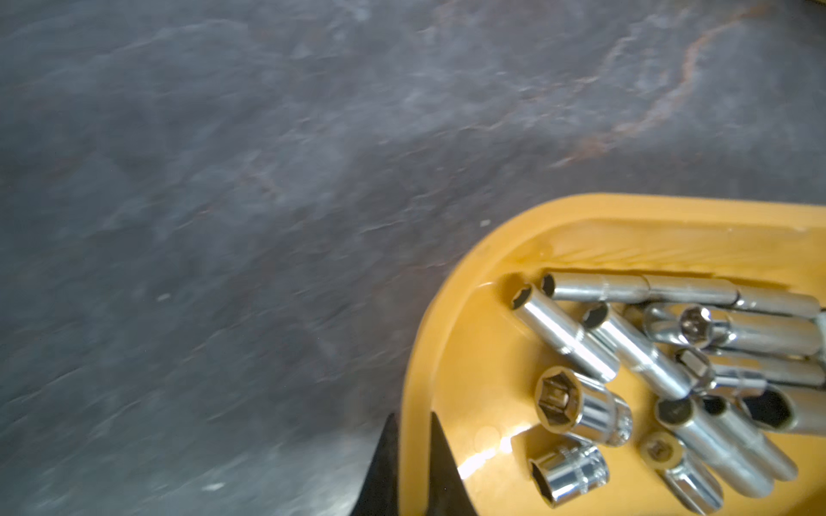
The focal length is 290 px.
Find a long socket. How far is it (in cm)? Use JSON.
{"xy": [649, 364], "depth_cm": 11.8}
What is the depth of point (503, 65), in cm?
14.2
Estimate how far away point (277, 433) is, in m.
0.114
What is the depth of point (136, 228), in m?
0.113
